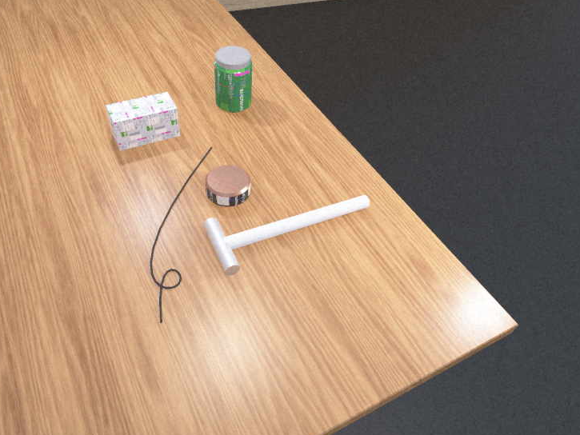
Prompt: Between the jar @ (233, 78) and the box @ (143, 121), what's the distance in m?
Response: Approximately 0.210 m.

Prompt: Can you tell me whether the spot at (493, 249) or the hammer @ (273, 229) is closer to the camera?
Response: The hammer @ (273, 229).

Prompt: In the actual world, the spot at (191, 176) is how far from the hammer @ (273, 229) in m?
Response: Approximately 0.219 m.

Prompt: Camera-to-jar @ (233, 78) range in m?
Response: Approximately 1.010 m.

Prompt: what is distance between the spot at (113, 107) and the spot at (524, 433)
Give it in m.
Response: Approximately 1.614 m.

